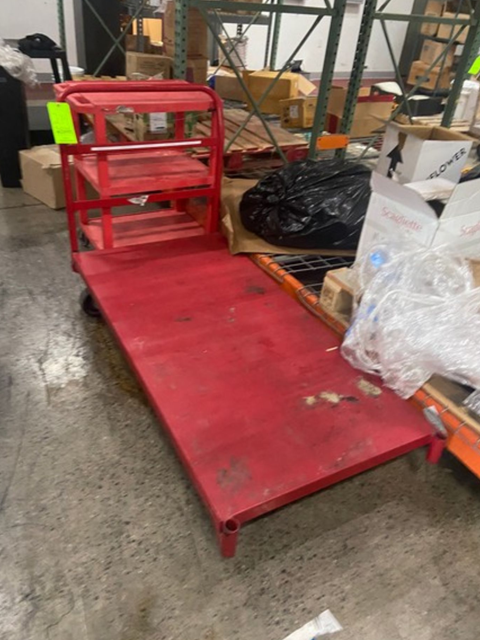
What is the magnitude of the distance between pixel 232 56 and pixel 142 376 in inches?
192

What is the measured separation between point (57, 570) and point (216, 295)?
3.71 ft

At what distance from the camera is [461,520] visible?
5.10ft

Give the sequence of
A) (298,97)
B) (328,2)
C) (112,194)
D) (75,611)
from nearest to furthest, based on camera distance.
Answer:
(75,611) → (112,194) → (328,2) → (298,97)

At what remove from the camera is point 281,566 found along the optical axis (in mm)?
1383

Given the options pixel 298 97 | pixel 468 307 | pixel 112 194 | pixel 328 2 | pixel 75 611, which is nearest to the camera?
pixel 75 611

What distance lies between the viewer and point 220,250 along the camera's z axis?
238cm

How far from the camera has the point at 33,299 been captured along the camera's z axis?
2.41m

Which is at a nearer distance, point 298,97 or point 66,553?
point 66,553

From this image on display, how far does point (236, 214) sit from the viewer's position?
2.51 metres

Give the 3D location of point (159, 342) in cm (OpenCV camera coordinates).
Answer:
(-29, 8, 177)

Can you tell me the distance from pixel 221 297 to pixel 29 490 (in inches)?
38.9

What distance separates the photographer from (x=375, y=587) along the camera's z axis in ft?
4.44

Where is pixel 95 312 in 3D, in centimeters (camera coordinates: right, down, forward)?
(-67, -3, 229)

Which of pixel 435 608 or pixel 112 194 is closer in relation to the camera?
pixel 435 608

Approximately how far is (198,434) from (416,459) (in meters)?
0.81

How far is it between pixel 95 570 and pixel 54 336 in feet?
3.66

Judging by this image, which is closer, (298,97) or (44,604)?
(44,604)

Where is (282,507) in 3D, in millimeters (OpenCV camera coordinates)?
(133, 581, 1552)

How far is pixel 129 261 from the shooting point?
2.20 meters

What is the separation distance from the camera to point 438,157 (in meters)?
2.32

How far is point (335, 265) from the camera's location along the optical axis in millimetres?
2363

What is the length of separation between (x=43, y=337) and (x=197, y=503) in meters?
1.07
